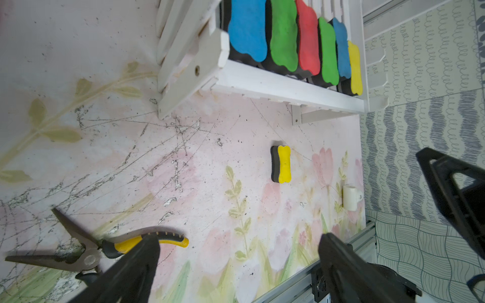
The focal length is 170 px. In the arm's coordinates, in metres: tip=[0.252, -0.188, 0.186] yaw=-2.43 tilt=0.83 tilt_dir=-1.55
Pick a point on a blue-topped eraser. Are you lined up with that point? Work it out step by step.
Blue-topped eraser: at (339, 26)
Where the gripper would land if lowered straight down: (168, 201)
Gap right in the image ≈ 0.164 m
Gap up in the image ≈ 0.212 m
Image right, in the arm's axes = (cos(yaw), sin(yaw)) = (cos(-2.43), sin(-2.43)) = (-0.757, -0.653)
Image up, in the arm's axes = (-sin(yaw), cos(yaw)) = (0.653, -0.757)
Move = gap right × image right + gap up × image up = 0.164 × (-0.757, -0.653) + 0.212 × (0.653, -0.757) = (0.014, -0.268) m
New position = tip + move = (0.252, -0.188) + (0.014, -0.268) = (0.266, -0.456) m
Distance to move = √(0.014² + (-0.268)²) = 0.268 m
Lined up (within 0.02 m)? 0.268 ≥ 0.02, so no
